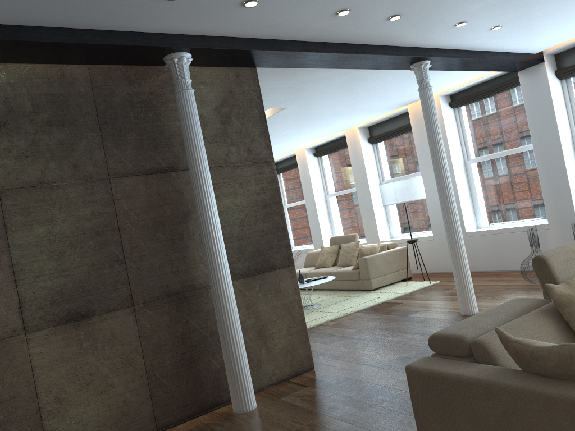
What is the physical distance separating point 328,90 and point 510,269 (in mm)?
4003

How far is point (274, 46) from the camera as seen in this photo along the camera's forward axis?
4.34m

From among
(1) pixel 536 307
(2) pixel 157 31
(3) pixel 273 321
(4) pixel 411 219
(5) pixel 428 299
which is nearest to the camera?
(1) pixel 536 307

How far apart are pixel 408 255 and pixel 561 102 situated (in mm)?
3375

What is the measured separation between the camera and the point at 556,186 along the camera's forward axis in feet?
22.8

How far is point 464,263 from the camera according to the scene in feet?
18.3

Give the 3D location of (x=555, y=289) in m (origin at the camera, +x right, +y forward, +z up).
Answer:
(1.42, 2.65, -0.39)

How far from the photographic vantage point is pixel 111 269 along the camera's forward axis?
378cm

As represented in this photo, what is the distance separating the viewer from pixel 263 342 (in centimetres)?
442

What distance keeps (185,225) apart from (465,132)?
593cm

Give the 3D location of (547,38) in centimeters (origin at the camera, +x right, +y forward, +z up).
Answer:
(316, 605, 215)

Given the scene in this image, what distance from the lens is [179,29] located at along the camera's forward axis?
3769 mm

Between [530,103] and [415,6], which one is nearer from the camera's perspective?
[415,6]

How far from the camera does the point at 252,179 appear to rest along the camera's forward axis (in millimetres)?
4555

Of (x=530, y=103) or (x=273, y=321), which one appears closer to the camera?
(x=273, y=321)

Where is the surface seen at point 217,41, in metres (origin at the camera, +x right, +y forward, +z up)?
(-0.57, 4.03, 1.41)

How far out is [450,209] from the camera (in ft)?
18.3

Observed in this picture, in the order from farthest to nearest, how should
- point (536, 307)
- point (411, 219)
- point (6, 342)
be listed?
point (411, 219) → point (6, 342) → point (536, 307)

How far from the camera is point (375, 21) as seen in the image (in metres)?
4.38

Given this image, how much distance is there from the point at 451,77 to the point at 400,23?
293 cm

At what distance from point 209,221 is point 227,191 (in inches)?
20.9

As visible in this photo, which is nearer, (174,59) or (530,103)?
(174,59)

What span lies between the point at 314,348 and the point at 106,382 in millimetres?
2409
